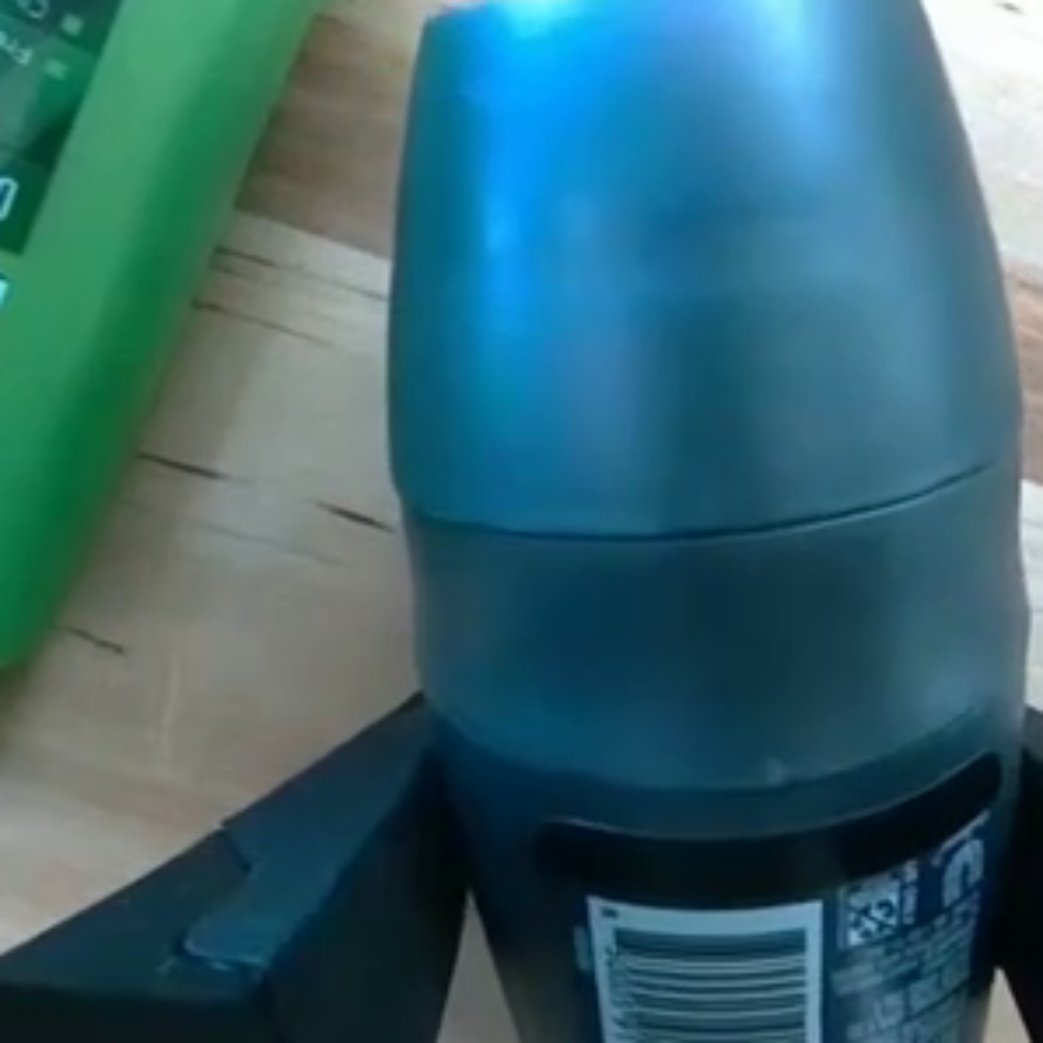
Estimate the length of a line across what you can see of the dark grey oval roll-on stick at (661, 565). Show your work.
Real size: about 4.2 cm
Endpoints: (414, 570), (1016, 558)
Size in the image = sqrt((1016 - 414)^2 + (570 - 558)^2) = 602 px
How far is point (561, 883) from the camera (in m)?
0.078
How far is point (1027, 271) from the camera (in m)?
0.110
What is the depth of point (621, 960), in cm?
7.9
